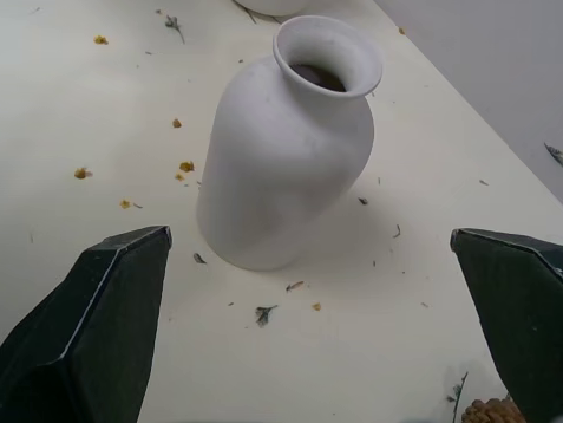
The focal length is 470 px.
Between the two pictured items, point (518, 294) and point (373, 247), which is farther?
point (373, 247)

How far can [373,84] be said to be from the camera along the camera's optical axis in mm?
186

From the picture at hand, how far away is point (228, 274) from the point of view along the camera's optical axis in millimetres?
272

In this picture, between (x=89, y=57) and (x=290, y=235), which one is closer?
(x=290, y=235)

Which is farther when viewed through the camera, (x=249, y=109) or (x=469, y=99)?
(x=469, y=99)

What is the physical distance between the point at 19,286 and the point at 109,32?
19.8cm

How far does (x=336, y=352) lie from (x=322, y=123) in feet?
0.46

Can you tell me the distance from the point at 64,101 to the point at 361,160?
204mm

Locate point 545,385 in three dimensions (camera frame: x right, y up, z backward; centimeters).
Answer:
(4.2, -2.8, -7.6)

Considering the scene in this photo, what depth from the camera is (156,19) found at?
35.9 cm

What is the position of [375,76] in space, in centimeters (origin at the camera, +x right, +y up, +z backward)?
(3.9, 5.5, -19.0)

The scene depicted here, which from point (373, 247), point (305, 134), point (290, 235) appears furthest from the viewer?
point (373, 247)

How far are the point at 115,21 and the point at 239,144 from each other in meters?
0.21

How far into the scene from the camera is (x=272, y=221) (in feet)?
0.74

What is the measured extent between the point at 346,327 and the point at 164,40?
0.25 m

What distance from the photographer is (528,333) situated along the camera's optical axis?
8.0cm

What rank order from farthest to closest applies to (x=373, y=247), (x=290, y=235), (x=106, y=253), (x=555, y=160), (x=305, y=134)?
1. (x=555, y=160)
2. (x=373, y=247)
3. (x=290, y=235)
4. (x=305, y=134)
5. (x=106, y=253)

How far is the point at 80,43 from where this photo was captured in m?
0.33

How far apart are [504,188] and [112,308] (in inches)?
14.38

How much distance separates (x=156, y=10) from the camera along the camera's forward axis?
0.36 m

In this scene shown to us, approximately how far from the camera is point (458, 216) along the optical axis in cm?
34.4

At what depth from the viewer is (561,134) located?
0.43 meters

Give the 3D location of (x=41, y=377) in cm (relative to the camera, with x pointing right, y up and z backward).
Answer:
(-2.9, -2.0, -5.7)
